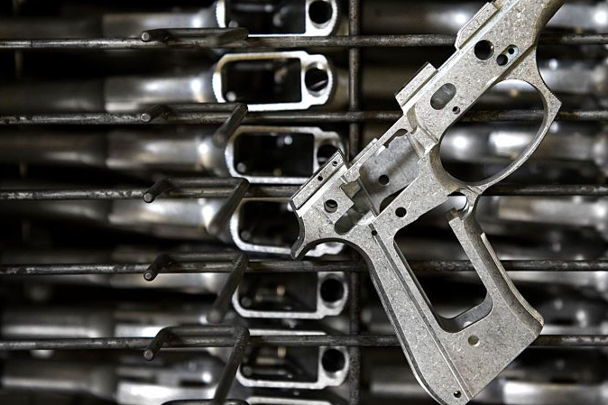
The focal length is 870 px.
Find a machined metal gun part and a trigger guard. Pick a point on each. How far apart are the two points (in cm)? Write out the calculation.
Machined metal gun part: pixel (428, 183), depth ≈ 35.6 cm
Trigger guard: pixel (546, 123), depth ≈ 35.5 cm
Offset across the image ≈ 5.4 cm
Depth offset = 35.6 - 35.5 = 0.1 cm
Total distance = √(offset across the image² + depth offset²) = √(5.4² + 0.1²) = 5.4 cm
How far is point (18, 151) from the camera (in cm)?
42.9
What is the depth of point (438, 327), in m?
0.357
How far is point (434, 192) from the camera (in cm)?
35.6
